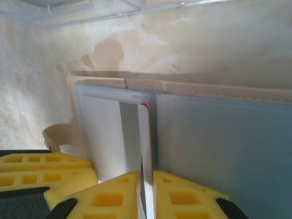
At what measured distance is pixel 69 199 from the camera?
2.51 inches

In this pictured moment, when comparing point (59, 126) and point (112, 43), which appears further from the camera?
point (59, 126)

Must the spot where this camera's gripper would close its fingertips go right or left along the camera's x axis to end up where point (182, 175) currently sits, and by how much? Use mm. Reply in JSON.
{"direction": "right", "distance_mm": 18}

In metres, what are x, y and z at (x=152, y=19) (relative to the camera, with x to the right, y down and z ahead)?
(0.003, -0.043, 0.083)

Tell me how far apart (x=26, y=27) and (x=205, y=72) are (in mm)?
167

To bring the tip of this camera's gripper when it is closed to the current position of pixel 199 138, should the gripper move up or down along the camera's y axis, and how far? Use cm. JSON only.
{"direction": "up", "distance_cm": 2.4}

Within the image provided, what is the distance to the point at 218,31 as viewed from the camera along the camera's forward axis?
0.068m

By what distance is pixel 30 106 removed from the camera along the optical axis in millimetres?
202

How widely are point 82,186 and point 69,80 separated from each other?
78 millimetres

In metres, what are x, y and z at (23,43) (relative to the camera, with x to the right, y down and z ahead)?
(-0.117, -0.065, 0.170)

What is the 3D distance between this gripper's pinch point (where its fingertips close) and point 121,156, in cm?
2.6

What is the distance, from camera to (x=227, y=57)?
68 mm

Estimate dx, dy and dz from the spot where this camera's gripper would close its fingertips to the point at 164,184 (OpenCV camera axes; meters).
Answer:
(0.007, -0.005, -0.020)

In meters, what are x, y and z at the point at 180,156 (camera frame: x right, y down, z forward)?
(0.017, 0.022, 0.087)

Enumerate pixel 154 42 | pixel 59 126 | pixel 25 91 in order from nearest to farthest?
pixel 154 42 → pixel 59 126 → pixel 25 91

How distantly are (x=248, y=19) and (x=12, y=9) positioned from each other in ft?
0.657

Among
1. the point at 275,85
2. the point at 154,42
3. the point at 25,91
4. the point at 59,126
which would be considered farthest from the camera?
the point at 25,91

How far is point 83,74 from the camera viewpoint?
0.126m

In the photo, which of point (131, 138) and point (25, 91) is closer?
point (131, 138)

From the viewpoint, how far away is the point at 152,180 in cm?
9.9

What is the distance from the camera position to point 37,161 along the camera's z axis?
0.414ft

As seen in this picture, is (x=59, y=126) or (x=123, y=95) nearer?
(x=123, y=95)

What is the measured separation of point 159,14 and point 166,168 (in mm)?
76

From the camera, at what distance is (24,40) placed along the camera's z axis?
0.166m

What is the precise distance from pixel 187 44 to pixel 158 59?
0.015 metres

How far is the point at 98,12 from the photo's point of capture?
0.330ft

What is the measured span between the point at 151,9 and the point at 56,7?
78 mm
